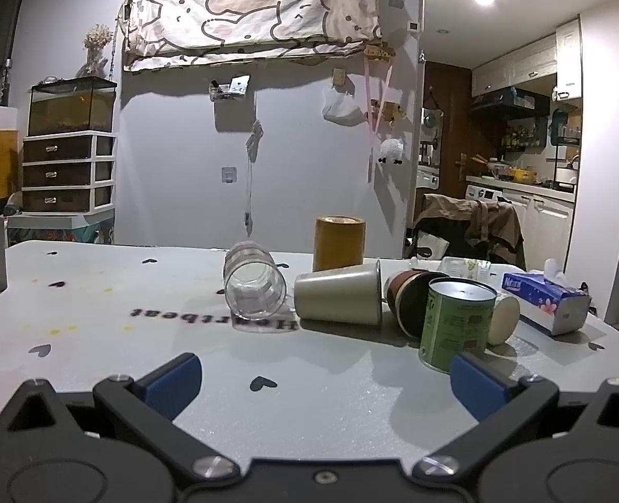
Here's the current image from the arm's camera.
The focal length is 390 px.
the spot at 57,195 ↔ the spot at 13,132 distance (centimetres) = 53
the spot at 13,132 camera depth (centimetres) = 124
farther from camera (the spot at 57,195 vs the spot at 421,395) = spot at 57,195
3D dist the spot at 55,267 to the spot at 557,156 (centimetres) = 301
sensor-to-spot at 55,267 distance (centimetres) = 60
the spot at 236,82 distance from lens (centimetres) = 123
